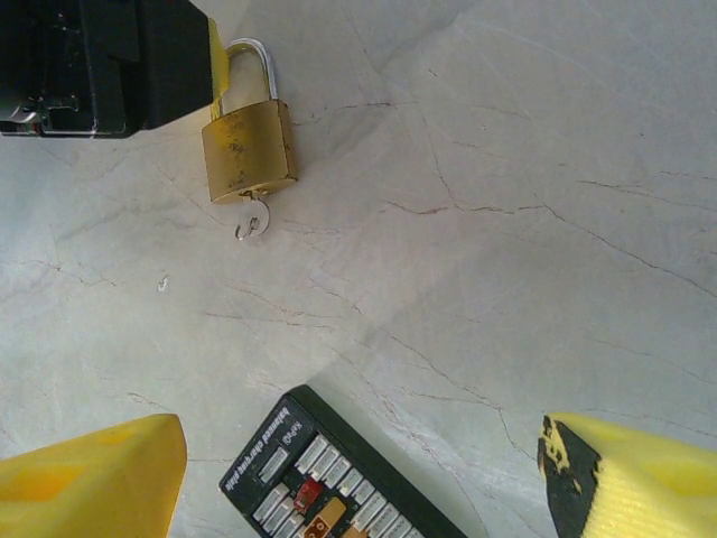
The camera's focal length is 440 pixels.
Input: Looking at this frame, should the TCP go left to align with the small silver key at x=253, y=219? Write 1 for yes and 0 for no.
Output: 1
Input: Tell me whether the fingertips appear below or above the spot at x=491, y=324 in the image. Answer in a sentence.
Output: In the image, the fingertips are below the spot at x=491, y=324.
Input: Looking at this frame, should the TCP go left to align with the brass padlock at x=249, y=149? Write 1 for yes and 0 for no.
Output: 1
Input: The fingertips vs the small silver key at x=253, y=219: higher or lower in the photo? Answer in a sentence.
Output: The fingertips are lower in the photo.
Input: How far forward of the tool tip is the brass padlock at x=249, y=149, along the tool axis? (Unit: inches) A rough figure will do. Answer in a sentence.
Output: Depth-wise, along the approach, the brass padlock at x=249, y=149 lies in front of the fingers by 6 inches.
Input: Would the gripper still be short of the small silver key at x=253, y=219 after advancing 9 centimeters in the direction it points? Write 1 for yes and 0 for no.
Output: 1
